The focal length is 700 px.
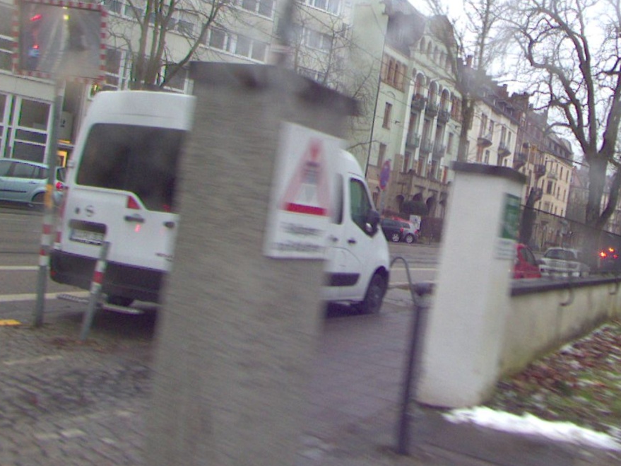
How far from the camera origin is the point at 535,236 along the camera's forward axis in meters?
7.02

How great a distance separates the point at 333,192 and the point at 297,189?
0.85 ft

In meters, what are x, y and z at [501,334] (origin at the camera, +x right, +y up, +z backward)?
(1.59, -0.82, -5.65)

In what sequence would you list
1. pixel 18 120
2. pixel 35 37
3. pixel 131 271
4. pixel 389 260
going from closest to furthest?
pixel 131 271
pixel 389 260
pixel 18 120
pixel 35 37

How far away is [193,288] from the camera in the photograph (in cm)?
719

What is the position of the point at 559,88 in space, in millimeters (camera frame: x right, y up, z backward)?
(11587, 6495, -31139)

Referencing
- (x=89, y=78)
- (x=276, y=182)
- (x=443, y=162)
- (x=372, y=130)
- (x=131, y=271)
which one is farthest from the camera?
(x=443, y=162)

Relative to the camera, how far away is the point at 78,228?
7.70 meters

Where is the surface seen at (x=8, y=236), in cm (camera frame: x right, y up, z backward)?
(-608, -6, -1517)

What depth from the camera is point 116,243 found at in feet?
25.2

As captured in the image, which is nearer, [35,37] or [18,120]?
[18,120]

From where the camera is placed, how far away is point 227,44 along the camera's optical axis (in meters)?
43.8

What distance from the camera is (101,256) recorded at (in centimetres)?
780

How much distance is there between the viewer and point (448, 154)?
237 feet

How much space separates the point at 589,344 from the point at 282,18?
7523 millimetres

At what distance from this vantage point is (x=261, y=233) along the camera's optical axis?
273 cm

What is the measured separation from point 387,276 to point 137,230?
5015 millimetres

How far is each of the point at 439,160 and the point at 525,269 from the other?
63.7m

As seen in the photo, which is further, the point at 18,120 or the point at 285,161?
the point at 18,120

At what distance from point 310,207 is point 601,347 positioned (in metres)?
6.86

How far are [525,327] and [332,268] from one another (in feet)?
13.3

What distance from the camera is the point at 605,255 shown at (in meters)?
11.0

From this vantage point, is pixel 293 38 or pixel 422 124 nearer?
pixel 293 38
